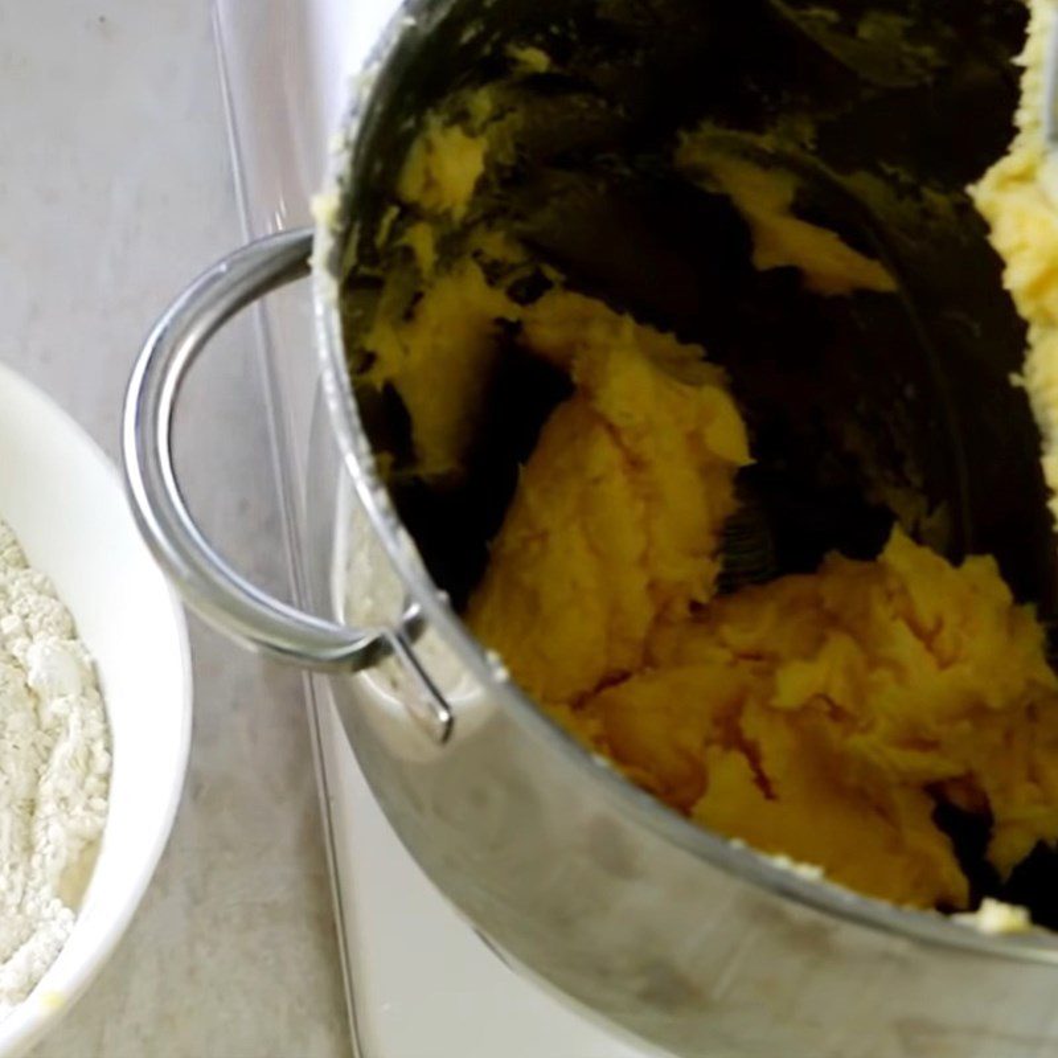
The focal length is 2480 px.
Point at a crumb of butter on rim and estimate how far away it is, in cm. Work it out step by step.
Pixel: (997, 918)
Opposite edges: (952, 917), (1032, 921)
Apparent size = √((1032 − 952)² + (921 − 917)²) = 80 px
True size ≈ 1.5 cm
Distance = focal length × true size ÷ apparent size = 2480 × 1.5 ÷ 80 = 46.5 cm
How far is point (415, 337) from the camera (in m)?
0.618
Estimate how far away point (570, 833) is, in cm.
49.2
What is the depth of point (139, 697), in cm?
67.7
